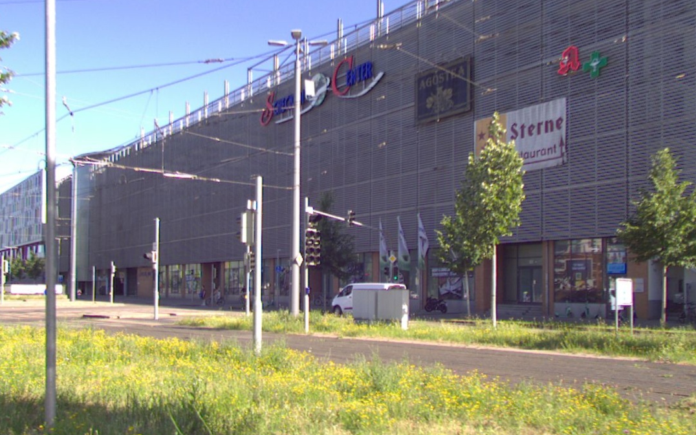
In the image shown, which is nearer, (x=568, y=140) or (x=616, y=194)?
(x=616, y=194)

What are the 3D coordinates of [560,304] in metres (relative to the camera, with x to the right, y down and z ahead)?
(12.88, 5.22, 40.54)

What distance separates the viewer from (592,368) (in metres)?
14.3

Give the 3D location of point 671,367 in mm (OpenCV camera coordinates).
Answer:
(6717, 3069, 13978)

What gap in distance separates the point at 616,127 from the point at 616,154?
1.60 m

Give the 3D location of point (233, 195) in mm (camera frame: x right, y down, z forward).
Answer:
(-12949, -2360, 72338)

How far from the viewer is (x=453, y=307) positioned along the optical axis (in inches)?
1861

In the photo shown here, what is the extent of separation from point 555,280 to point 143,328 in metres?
25.7

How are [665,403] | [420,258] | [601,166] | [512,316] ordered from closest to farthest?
1. [665,403]
2. [601,166]
3. [512,316]
4. [420,258]

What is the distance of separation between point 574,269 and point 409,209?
560 inches

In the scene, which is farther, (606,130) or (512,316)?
(512,316)

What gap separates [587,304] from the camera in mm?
38230

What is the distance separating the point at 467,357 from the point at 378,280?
122ft

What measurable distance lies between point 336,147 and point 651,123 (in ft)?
91.1

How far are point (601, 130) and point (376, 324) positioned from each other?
2298cm

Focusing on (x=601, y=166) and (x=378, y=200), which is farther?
(x=378, y=200)

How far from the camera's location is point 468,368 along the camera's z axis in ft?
43.2

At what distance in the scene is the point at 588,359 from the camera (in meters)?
15.4

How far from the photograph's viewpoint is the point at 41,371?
9586 mm

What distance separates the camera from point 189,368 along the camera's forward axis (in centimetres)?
1096

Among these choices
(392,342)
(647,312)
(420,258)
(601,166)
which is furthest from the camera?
(420,258)

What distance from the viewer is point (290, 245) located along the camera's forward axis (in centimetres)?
6249

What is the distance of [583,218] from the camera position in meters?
39.9
